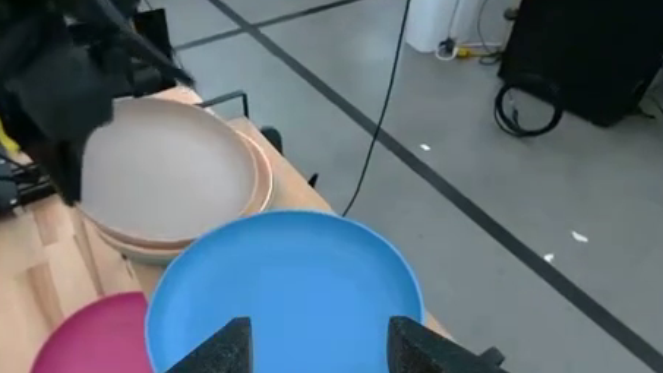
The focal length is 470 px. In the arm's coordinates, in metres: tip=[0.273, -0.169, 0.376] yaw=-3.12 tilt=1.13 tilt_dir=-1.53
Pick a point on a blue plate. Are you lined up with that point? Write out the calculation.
Blue plate: pixel (291, 269)
Where the gripper would land if lowered straight down: below the picture
Gap right in the picture: about -0.011 m
Gap up in the picture: about 0.203 m
Picture right, in the arm's axes = (cos(yaw), sin(yaw)) = (cos(-3.12), sin(-3.12)) = (-1.000, -0.022)
Picture up, in the arm's axes = (-sin(yaw), cos(yaw)) = (0.022, -1.000)
Move = gap right * picture right + gap up * picture up = -0.011 * (-1.000, -0.022) + 0.203 * (0.022, -1.000) = (0.015, -0.203) m
Goal = tip + move = (0.273, -0.169) + (0.015, -0.203) = (0.288, -0.372) m
Distance to move = sqrt(0.015^2 + (-0.203)^2) = 0.204 m
Lined up (within 0.02 m)? 0.204 >= 0.02, so no
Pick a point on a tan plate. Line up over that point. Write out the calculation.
Tan plate: pixel (158, 199)
Where the gripper would land if lowered straight down: below the picture
Gap right in the picture: about -0.149 m
Gap up in the picture: about 0.318 m
Picture right, in the arm's axes = (cos(yaw), sin(yaw)) = (cos(-3.12), sin(-3.12)) = (-1.000, -0.022)
Picture up, in the arm's axes = (-sin(yaw), cos(yaw)) = (0.022, -1.000)
Move = gap right * picture right + gap up * picture up = -0.149 * (-1.000, -0.022) + 0.318 * (0.022, -1.000) = (0.156, -0.315) m
Goal = tip + move = (0.273, -0.169) + (0.156, -0.315) = (0.429, -0.484) m
Distance to move = sqrt(0.156^2 + (-0.315)^2) = 0.352 m
Lined up to begin with (within 0.02 m)? 0.352 >= 0.02, so no
